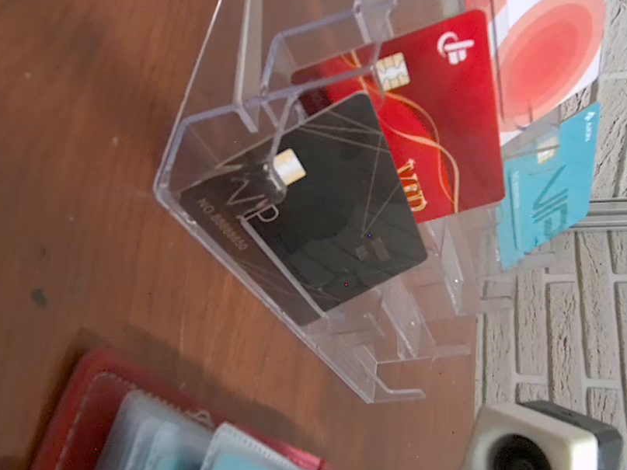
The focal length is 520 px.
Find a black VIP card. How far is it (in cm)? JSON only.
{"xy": [341, 232], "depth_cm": 16.6}
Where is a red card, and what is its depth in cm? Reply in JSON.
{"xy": [429, 86], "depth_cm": 15.3}
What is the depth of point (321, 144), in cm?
13.6
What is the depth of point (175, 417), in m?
0.117
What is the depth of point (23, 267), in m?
0.097
